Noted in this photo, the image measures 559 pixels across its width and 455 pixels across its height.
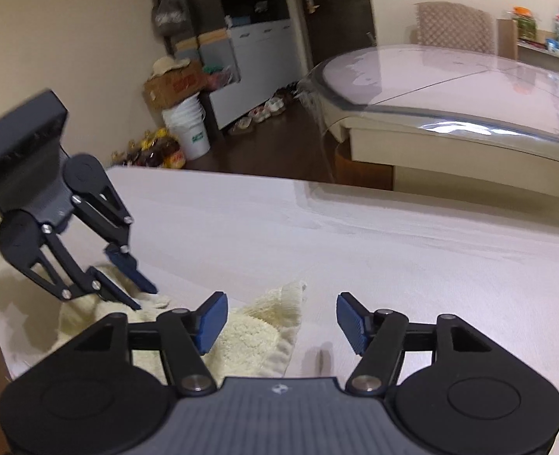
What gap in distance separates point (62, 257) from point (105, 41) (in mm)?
2109

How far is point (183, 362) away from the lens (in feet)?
0.208

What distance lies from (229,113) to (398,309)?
234.6cm

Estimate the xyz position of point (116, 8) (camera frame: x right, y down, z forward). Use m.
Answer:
(-1.184, -1.599, 1.395)

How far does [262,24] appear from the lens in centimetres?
230.1

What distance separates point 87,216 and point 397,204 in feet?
0.974

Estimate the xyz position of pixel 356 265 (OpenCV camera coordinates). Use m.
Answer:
(0.064, 0.031, 0.232)

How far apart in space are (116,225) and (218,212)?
13.0 centimetres

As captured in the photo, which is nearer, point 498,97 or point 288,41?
point 498,97

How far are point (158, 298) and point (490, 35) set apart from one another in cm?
169.0

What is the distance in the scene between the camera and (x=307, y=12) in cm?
265.0

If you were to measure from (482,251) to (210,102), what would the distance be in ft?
7.234

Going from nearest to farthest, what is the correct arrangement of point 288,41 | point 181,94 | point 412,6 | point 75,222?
point 75,222, point 412,6, point 181,94, point 288,41

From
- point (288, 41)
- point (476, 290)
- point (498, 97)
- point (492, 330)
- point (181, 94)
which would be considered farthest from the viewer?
point (288, 41)

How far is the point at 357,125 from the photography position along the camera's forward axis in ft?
0.907

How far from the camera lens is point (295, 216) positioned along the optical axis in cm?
30.1

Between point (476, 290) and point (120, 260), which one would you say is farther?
point (120, 260)

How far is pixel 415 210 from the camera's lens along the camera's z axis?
10.65 inches

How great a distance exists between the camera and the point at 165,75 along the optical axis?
1.689m

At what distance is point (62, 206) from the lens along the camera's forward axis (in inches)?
7.41

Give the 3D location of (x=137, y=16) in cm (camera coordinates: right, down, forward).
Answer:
(-108.4, -161.0, 156.3)

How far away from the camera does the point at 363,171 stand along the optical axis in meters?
0.330

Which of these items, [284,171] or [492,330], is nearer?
[492,330]
